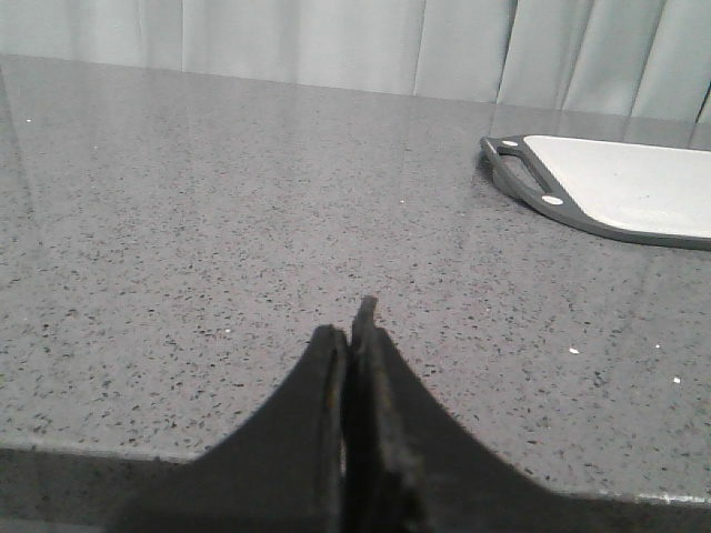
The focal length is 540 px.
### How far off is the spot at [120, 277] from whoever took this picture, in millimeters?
275 millimeters

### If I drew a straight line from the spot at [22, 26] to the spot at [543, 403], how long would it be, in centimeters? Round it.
80 centimeters

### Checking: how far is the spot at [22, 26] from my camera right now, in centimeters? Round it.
73 centimeters

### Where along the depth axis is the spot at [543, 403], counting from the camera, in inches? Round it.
9 inches

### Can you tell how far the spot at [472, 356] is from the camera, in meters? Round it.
0.24 meters

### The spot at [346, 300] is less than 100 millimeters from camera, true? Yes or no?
no

